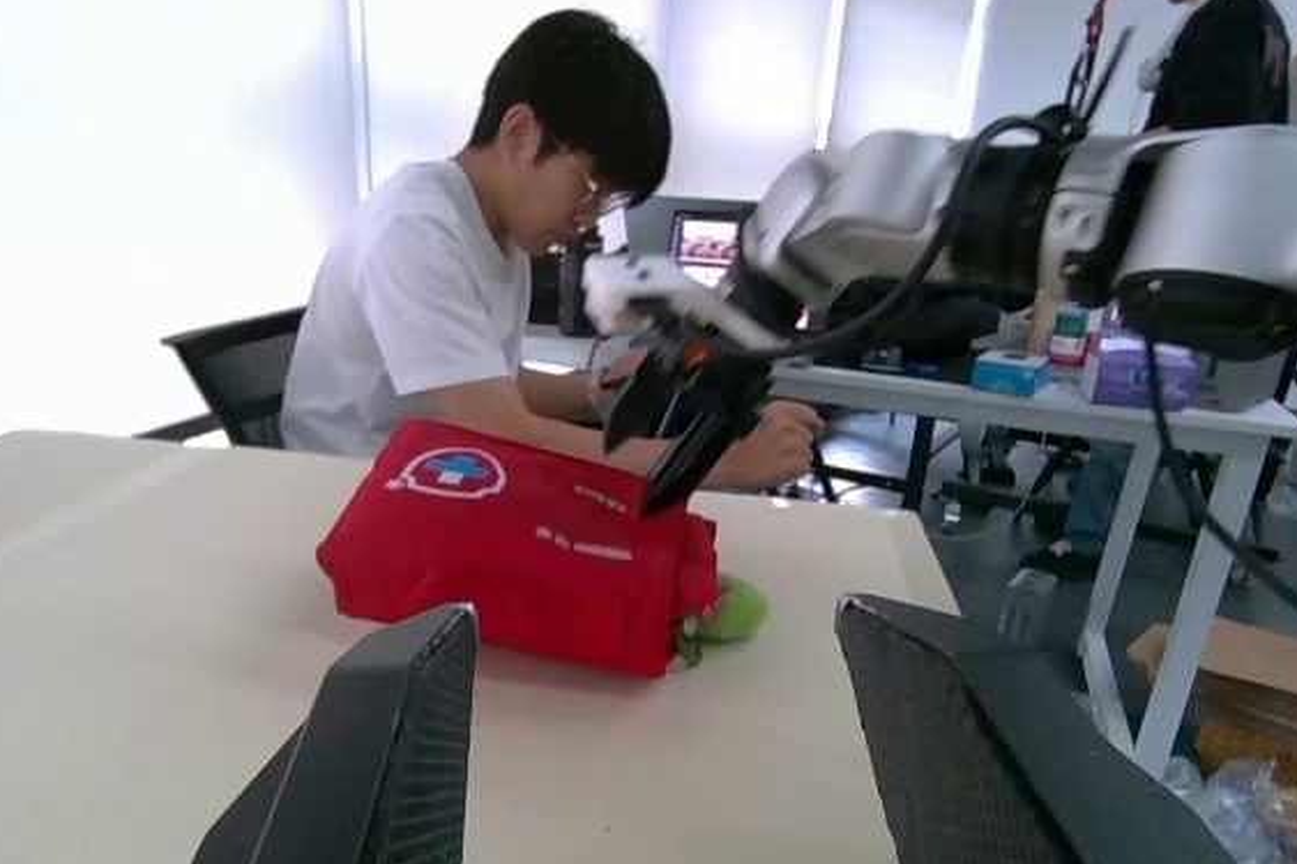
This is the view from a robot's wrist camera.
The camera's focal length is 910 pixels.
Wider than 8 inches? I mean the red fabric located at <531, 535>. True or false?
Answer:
False
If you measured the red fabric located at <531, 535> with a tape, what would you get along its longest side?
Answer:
7.4 inches
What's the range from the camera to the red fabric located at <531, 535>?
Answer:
17.3 inches
